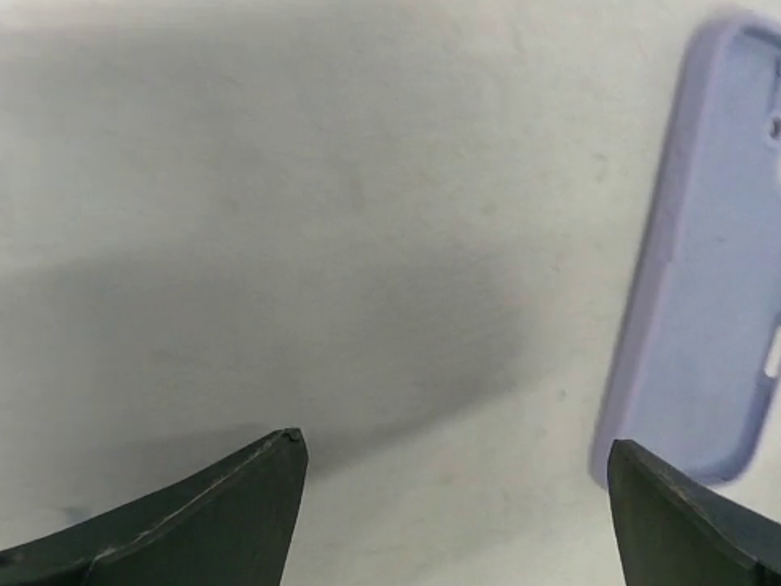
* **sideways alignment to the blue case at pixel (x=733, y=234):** 89 mm right
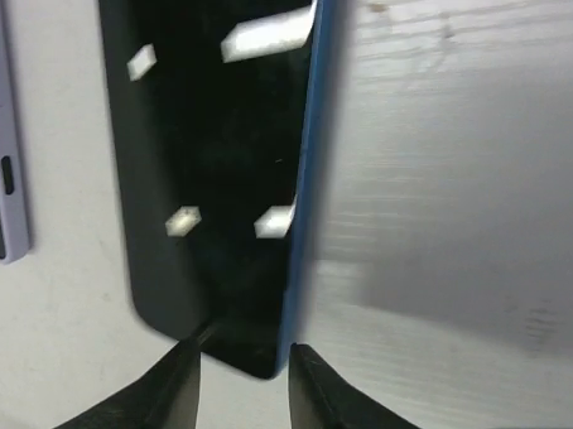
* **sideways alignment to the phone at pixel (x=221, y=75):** 6 mm left
